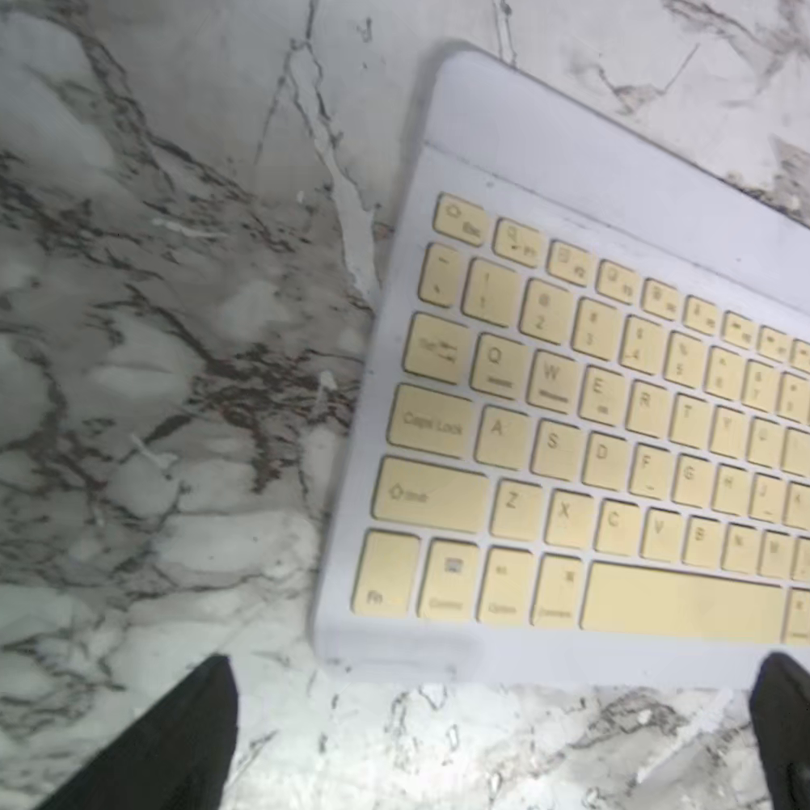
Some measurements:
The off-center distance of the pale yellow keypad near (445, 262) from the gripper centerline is 10 millimeters to the left.
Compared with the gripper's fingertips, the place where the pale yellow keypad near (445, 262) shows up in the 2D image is higher.
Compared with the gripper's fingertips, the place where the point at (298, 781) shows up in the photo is lower.
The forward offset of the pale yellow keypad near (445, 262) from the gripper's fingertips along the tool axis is 75 millimeters.
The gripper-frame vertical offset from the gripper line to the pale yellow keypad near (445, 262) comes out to 49 millimeters up.
